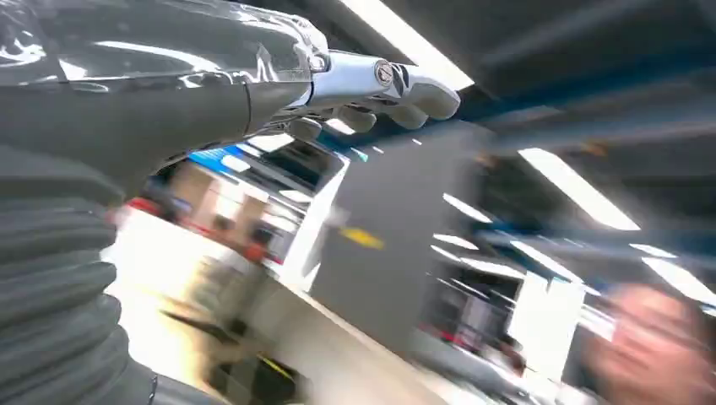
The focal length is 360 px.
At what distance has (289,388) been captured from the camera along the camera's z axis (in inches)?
33.10
